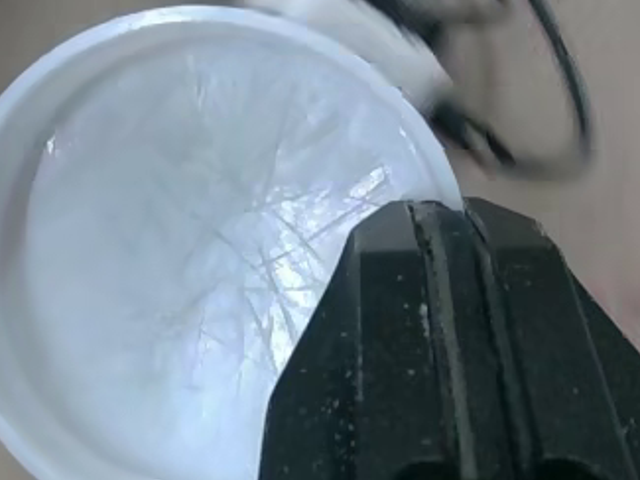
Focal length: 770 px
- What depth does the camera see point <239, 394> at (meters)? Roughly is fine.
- That's 0.11 m.
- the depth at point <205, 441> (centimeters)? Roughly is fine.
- Approximately 11 cm.
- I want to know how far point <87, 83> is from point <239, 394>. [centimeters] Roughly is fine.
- Around 5 cm, point to point.
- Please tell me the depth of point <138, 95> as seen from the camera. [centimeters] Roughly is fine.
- 11 cm from the camera.
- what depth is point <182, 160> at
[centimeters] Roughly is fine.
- About 11 cm.
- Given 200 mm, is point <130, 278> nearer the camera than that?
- Yes
